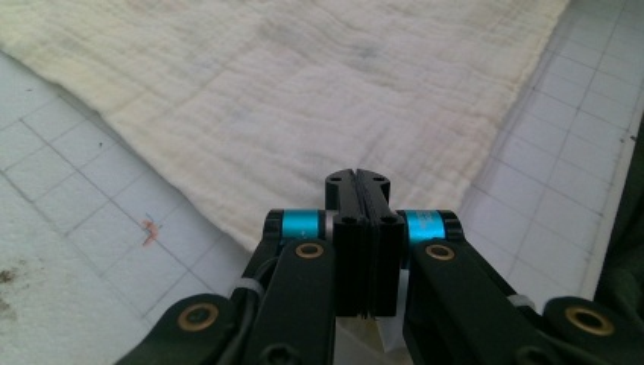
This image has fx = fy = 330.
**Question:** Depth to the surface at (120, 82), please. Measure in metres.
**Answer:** 0.173 metres

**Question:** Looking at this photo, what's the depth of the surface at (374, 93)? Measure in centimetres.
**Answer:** 17.5 centimetres

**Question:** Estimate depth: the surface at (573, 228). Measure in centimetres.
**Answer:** 13.7 centimetres

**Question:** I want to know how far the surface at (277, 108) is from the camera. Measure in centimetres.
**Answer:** 16.6 centimetres

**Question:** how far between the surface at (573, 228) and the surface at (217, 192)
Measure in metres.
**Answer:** 0.151 metres

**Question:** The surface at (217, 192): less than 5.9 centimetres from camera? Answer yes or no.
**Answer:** no

